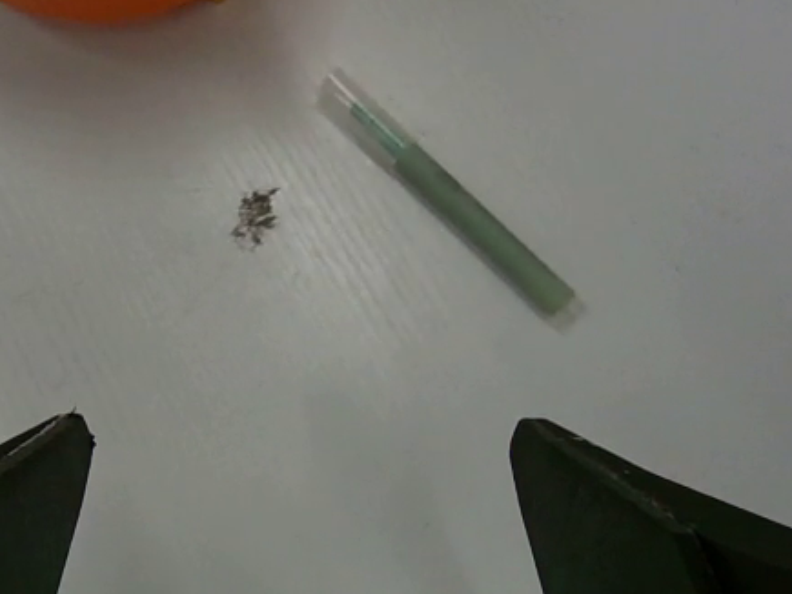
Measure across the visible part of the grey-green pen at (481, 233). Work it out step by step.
True size: about 12.1 cm
Edge pixels: (324, 82), (572, 321)
Apparent size = sqrt((572 - 324)^2 + (321 - 82)^2) = 344 px
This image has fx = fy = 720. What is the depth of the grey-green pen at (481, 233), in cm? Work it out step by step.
Depth = focal length * true size / apparent size = 720 * 12.1 / 344 = 25.3 cm
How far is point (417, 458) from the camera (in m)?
0.239
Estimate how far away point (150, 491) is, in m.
0.238
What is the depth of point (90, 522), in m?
0.237
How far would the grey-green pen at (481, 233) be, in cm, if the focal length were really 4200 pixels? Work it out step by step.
Depth = focal length * true size / apparent size = 4200 * 12.1 / 344 = 147.7 cm
